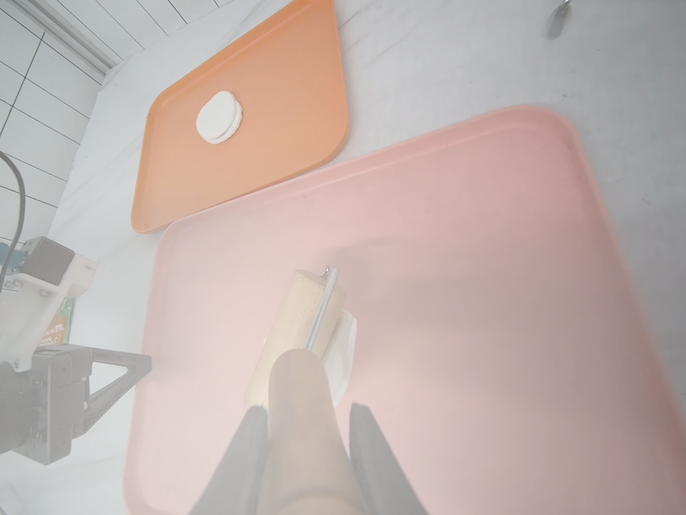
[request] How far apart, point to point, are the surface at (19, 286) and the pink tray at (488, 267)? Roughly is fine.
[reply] 14 inches
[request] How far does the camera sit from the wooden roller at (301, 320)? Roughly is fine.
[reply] 7 inches
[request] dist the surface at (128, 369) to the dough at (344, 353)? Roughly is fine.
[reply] 9 inches
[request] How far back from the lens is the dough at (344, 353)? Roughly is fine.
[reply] 7 inches
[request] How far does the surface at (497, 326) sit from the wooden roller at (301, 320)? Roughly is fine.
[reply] 5 inches
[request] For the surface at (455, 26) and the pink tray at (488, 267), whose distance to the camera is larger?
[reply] the surface at (455, 26)
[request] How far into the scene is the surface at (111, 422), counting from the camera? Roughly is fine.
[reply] 11 inches
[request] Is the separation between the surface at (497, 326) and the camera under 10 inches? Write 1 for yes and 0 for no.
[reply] 1
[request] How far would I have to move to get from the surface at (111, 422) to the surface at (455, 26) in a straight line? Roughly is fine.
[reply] 19 inches
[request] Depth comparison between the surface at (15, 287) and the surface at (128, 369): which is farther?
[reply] the surface at (128, 369)
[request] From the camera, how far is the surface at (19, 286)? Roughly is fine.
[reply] 8 inches
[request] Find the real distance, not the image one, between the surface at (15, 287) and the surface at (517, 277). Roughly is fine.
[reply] 14 inches
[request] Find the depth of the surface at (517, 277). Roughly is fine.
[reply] 8 inches
